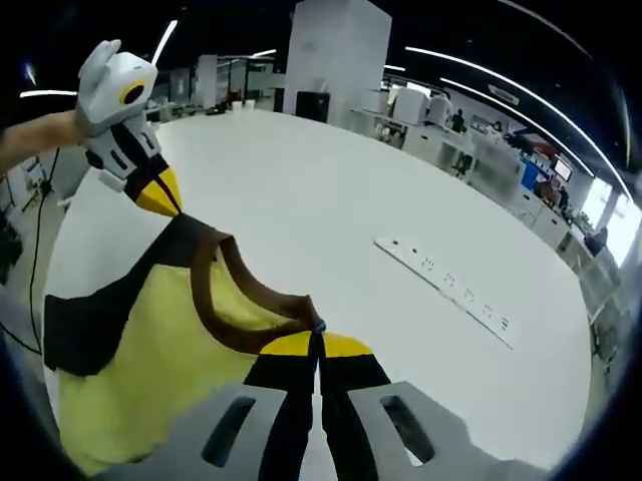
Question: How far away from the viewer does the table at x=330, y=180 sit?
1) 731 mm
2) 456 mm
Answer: 2

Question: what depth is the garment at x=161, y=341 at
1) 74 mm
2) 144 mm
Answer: 2

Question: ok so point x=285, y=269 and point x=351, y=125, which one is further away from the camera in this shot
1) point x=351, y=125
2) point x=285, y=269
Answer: 1

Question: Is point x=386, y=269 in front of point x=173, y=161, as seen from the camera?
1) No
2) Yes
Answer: 2

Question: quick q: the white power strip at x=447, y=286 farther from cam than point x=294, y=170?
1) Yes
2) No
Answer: 2

